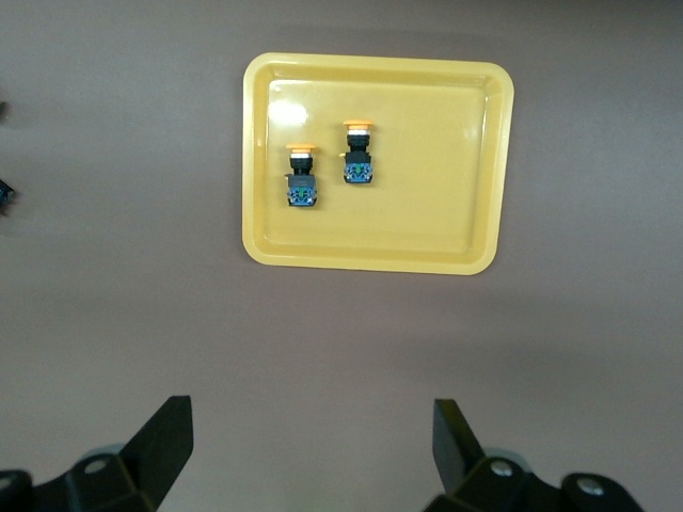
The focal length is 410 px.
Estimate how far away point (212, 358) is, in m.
0.605
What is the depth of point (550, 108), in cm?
53.0
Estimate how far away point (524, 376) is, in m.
0.596
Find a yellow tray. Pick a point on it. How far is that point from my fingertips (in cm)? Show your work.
Where the fingertips would meet: pixel (317, 407), depth ~ 16.4 cm
Yellow tray: pixel (425, 216), depth ~ 56.1 cm
Forward = object depth - fingertip depth = 56.1 - 16.4 = 39.7 cm
Right of the fingertips ~ 12.1 cm
Down from the fingertips ~ -11.6 cm
Total distance = sqrt(forward**2 + right**2 + down**2) = sqrt(39.7**2 + 12.1**2 + (-11.6)**2) = 43.1 cm
